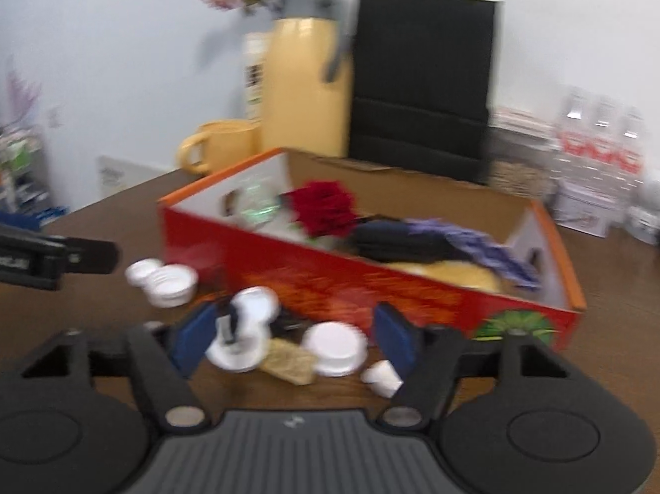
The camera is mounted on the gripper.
Question: narrower than 12 centimetres, the red rose at (323, 204)? Reply YES or NO.
Answer: YES

Question: Which is farther from the spot the photo was taken from, the red rose at (323, 204) or the white cap at (337, 343)?
Answer: the red rose

